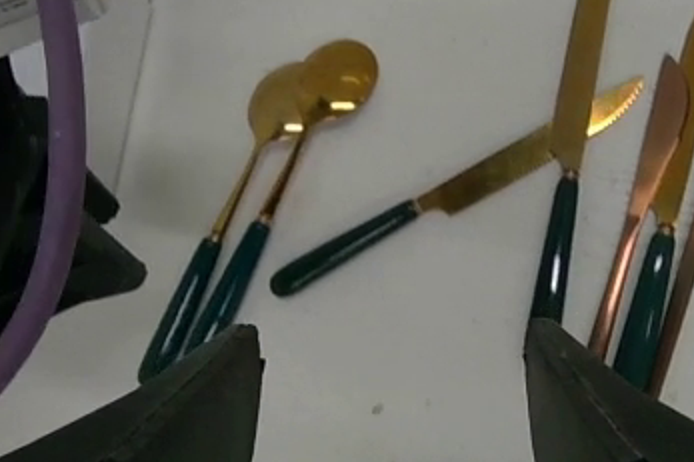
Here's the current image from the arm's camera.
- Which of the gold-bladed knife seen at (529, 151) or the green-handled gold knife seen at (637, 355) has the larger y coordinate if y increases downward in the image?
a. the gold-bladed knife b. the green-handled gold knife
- b.
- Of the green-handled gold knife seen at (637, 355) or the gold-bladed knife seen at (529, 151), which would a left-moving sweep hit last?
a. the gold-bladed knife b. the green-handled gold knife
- a.
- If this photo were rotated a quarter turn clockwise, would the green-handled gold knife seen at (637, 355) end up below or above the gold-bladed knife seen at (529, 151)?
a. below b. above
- a.
